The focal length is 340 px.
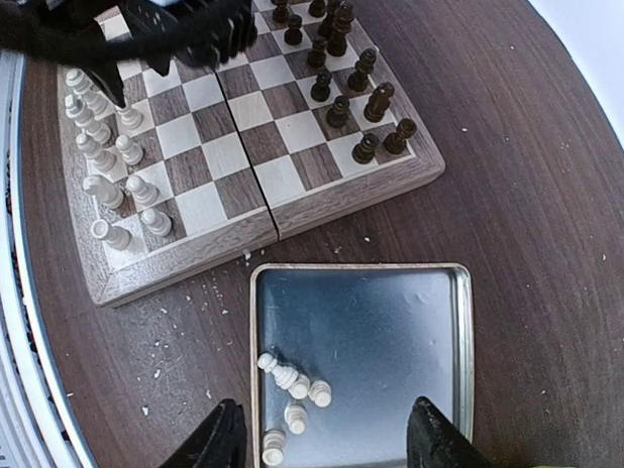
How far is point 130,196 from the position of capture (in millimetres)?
222

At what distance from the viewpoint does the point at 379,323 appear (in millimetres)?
247

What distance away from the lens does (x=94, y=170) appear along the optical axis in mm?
223

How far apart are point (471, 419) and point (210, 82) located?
0.344 m

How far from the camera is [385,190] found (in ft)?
0.803

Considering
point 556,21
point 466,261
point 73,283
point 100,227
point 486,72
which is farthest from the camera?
point 556,21

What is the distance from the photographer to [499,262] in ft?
0.890

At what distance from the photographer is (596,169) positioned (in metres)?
0.316

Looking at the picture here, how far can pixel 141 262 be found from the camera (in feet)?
0.700

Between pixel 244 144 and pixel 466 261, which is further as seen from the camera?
pixel 466 261

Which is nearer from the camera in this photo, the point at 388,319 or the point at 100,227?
the point at 100,227

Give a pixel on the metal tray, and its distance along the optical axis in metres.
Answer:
[436, 296], 0.257 metres

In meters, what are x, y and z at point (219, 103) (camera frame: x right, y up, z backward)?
(-0.071, 0.100, -0.244)

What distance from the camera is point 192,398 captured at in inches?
8.67

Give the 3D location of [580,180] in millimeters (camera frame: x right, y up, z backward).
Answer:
(308, 62, -307)

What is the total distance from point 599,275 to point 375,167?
0.290 meters

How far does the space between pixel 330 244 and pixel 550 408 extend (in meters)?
0.272
